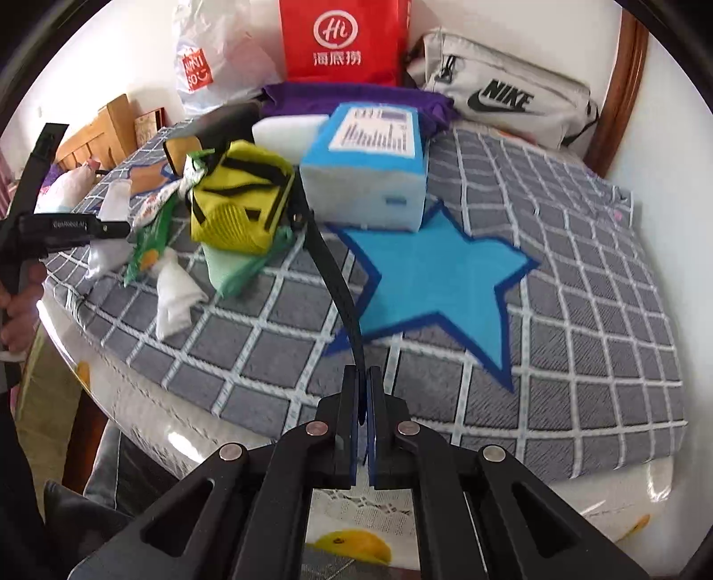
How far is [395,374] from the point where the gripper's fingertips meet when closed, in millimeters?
22

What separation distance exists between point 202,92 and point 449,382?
0.651 metres

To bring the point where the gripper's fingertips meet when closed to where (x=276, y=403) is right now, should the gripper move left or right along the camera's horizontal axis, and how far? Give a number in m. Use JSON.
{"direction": "left", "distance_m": 0.047}

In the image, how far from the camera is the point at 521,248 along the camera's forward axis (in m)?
0.191

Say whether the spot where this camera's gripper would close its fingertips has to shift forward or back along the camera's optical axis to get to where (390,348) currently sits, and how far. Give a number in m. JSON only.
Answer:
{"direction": "forward", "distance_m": 0.022}

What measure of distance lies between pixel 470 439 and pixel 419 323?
0.074 metres

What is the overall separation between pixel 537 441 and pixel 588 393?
0.056 meters

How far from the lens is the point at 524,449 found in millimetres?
120

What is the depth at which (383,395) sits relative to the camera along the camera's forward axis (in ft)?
0.316

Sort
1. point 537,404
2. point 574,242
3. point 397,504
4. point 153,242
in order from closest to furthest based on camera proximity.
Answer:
point 397,504, point 537,404, point 153,242, point 574,242

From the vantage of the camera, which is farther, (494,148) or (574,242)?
(494,148)

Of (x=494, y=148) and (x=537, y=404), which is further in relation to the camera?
(x=494, y=148)

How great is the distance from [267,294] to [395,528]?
160mm

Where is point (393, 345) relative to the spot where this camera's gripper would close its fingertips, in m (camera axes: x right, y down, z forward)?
(0.016, -0.013, 0.023)

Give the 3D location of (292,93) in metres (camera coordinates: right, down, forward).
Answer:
(-0.138, -0.416, 0.415)

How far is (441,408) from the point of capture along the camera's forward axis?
0.135m

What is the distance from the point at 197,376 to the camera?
0.459 ft

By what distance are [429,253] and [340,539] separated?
190 mm

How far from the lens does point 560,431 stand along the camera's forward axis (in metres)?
0.122

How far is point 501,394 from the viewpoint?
0.138m

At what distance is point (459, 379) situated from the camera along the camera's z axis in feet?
0.468

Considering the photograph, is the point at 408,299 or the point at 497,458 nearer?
the point at 497,458

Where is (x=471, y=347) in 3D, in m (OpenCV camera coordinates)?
(0.064, 0.026, 0.151)

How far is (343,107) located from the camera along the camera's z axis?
0.239 m

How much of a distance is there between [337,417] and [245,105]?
37.3 cm

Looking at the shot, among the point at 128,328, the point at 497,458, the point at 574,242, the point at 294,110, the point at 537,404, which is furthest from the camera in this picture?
the point at 294,110

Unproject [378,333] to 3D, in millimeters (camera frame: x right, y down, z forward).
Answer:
(9, 17, 156)
